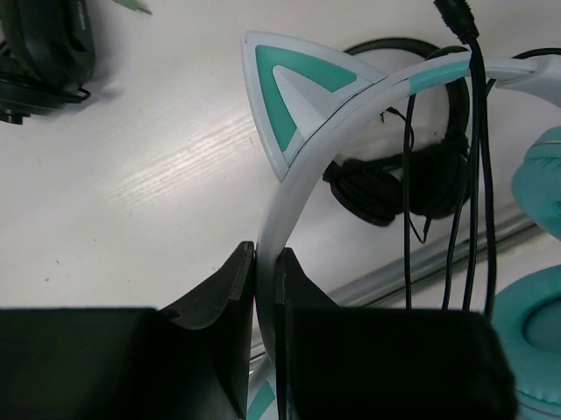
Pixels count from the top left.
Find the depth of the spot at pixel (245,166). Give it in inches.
The z-distance from the camera to the spot at pixel (245,166) is 13.7 in.
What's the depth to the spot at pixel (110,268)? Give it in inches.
From where the picture was taken, the spot at pixel (110,268) is about 14.7 in away.
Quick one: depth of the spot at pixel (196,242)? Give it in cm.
From the lens, the spot at pixel (196,242) is about 36.8 cm away.
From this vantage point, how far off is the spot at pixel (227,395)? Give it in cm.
In camera coordinates, the spot at pixel (227,395) has a depth of 6.8 cm.
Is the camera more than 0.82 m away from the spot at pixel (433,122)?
No
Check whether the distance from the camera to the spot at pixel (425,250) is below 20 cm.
No
